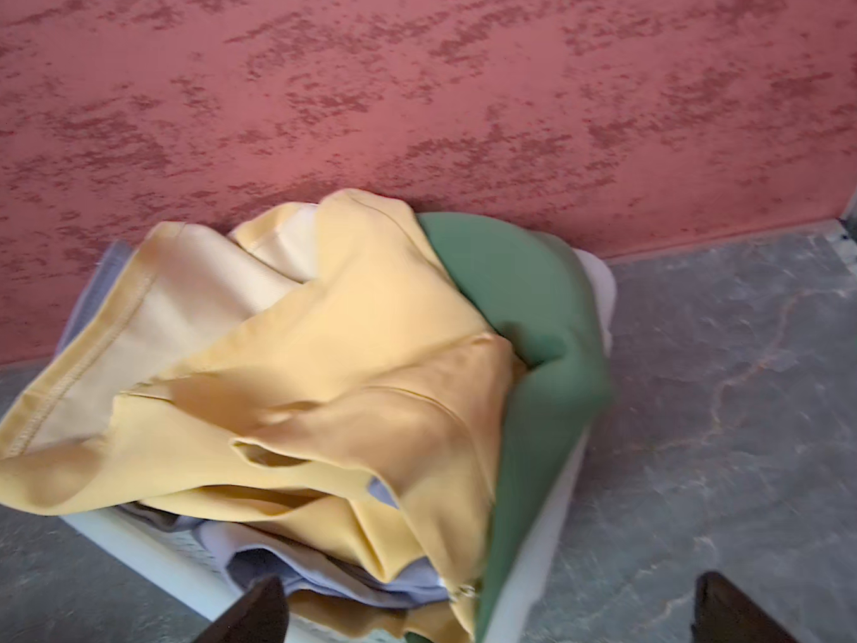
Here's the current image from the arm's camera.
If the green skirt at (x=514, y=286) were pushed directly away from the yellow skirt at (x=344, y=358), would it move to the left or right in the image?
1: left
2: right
2
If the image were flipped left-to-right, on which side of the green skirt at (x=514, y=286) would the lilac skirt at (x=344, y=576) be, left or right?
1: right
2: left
1
